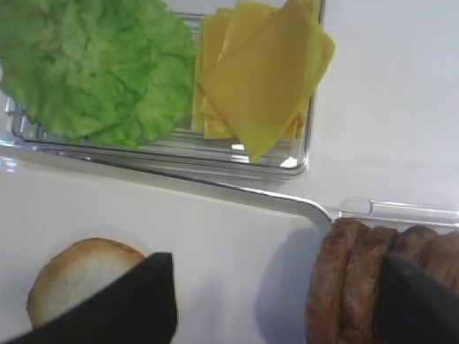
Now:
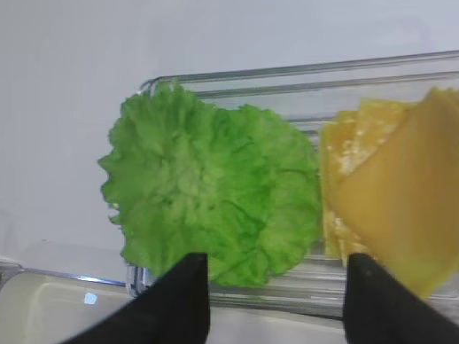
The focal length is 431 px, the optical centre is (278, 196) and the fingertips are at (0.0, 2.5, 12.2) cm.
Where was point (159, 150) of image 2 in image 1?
[45, 8]
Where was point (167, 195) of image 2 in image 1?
[50, 53]
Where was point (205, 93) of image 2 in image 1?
out of view
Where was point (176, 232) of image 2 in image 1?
[56, 87]
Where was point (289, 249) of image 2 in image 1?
[161, 121]
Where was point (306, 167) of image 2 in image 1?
[184, 53]
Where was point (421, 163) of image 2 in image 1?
[273, 55]
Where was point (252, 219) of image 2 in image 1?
[131, 90]
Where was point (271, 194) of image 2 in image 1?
[150, 72]
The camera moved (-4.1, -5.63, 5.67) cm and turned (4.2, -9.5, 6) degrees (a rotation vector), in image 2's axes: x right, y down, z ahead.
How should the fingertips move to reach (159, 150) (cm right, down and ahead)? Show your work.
In image 1: (45, 8)
Lens distortion: small
With the camera's turn undone = (45, 8) rotated by (-4.2, 9.5, -6) degrees = (120, 76)
Parallax in y = 76 - 150 = -74 px
Pixels from centre = 76 - 196 = -120 px
Depth = (focal length * move down - pixels from centre * move ahead) / parallax = (431 * (-5.63) - (-120) * 5.67) / (-74) = (-2426.53 - (-680.4)) / (-74) = -1746.13 / (-74) = 23.6 cm
Right of the camera = (x - centre x) * depth / focal length = (159 - 278) * 23.6 / 431 = -6.5 cm
Down from the camera = (y - centre y) * depth / focal length = (150 - 196) * 23.6 / 431 = -2.5 cm
Offset = (right, down, depth) - fingertips = (-6.5, -2.5, 23.6) - (0.0, 2.5, 12.2) = (-6.5, -5.0, 11.4) cm
Would closing now pinch that exact spot? no
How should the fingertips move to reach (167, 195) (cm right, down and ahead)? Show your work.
In image 1: (50, 53)
Lens distortion: small
With the camera's turn undone = (50, 53) rotated by (-4.2, 9.5, -6) degrees = (127, 115)
Parallax in y = 115 - 195 = -80 px
Pixels from centre = 115 - 196 = -81 px
Depth = (focal length * move down - pixels from centre * move ahead) / parallax = (431 * (-5.63) - (-81) * 5.67) / (-80) = (-2426.53 - (-459.27)) / (-80) = -1967.26 / (-80) = 24.6 cm
Right of the camera = (x - centre x) * depth / focal length = (167 - 278) * 24.6 / 431 = -6.3 cm
Down from the camera = (y - centre y) * depth / focal length = (195 - 196) * 24.6 / 431 = -0.1 cm
Offset = (right, down, depth) - fingertips = (-6.3, -0.1, 24.6) - (0.0, 2.5, 12.2) = (-6.3, -2.6, 12.4) cm
Would closing now pinch that exact spot? no
